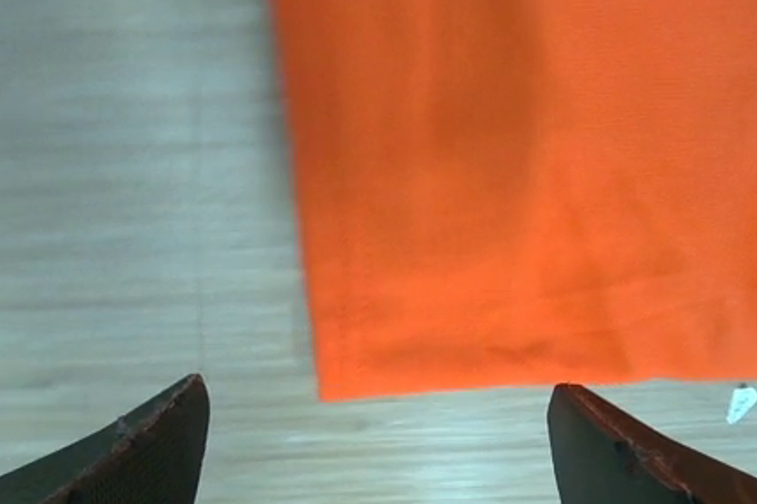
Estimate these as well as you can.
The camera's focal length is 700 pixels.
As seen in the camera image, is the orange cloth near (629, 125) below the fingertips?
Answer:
no
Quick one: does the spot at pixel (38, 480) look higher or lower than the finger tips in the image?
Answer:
lower
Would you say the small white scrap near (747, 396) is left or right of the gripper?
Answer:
right
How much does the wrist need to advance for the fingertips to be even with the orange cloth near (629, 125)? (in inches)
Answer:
2.7 in
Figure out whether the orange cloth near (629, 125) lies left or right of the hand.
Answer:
right
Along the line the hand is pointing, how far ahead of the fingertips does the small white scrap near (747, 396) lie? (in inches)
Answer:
1.7 in
